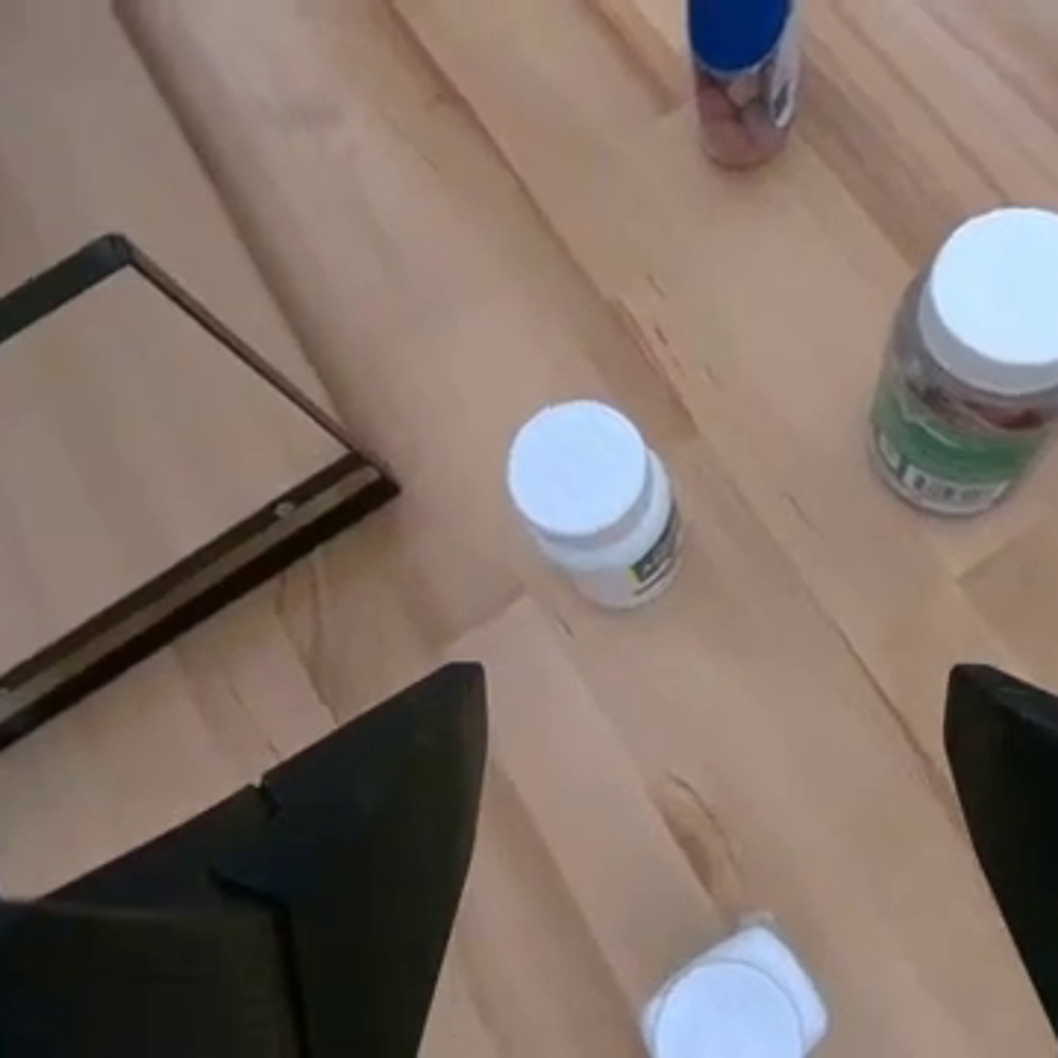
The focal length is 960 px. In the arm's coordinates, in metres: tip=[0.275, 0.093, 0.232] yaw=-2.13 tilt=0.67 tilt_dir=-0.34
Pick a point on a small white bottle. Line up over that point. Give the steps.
Small white bottle: at (589, 480)
Going straight down, the gripper lands at: (785, 790)
Error right in the image ~ -0.052 m
Error up in the image ~ 0.087 m
Image right, in the arm's axes = (cos(yaw), sin(yaw)) = (cos(-2.13), sin(-2.13)) = (-0.531, -0.848)
Image up, in the arm's axes = (-sin(yaw), cos(yaw)) = (0.848, -0.531)
Move = error right * image right + error up * image up = -0.052 * (-0.531, -0.848) + 0.087 * (0.848, -0.531) = (0.101, -0.002) m
Goal = tip + move = (0.275, 0.093) + (0.101, -0.002) = (0.376, 0.091) m
Length of the move = sqrt(0.101**2 + (-0.002)**2) = 0.101 m
Already lined up (within 0.02 m)? 0.101 >= 0.02, so no
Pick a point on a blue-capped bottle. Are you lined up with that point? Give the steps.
Blue-capped bottle: at (750, 92)
Going straight down, the gripper lands at: (785, 790)
Error right in the image ~ 0.000 m
Error up in the image ~ 0.261 m
Image right, in the arm's axes = (cos(yaw), sin(yaw)) = (cos(-2.13), sin(-2.13)) = (-0.531, -0.848)
Image up, in the arm's axes = (-sin(yaw), cos(yaw)) = (0.848, -0.531)
Move = error right * image right + error up * image up = 0.000 * (-0.531, -0.848) + 0.261 * (0.848, -0.531) = (0.221, -0.139) m
Goal = tip + move = (0.275, 0.093) + (0.221, -0.139) = (0.496, -0.046) m
Length of the move = sqrt(0.221**2 + (-0.139)**2) = 0.261 m
Lined up (within 0.02 m)? 0.261 >= 0.02, so no
